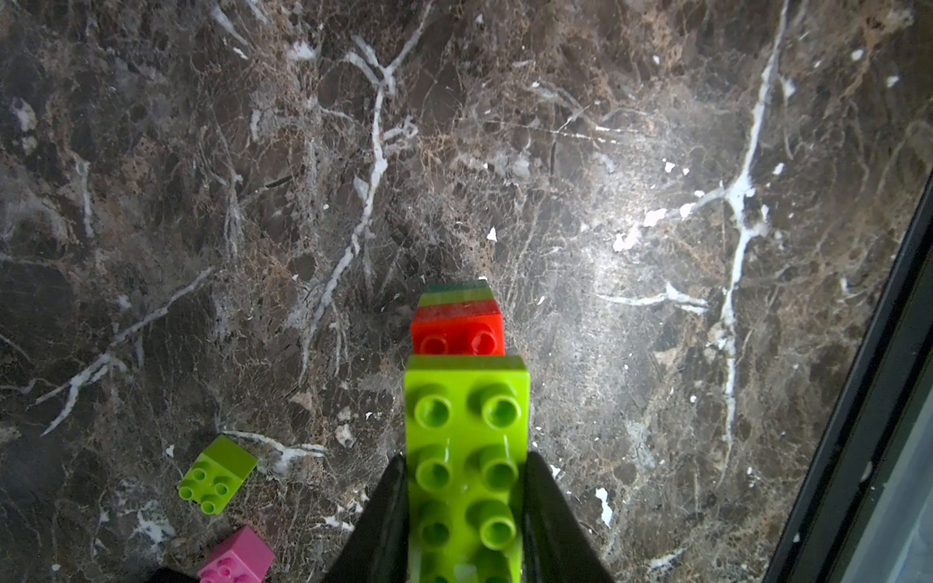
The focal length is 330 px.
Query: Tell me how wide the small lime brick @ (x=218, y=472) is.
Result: About 32 mm across.
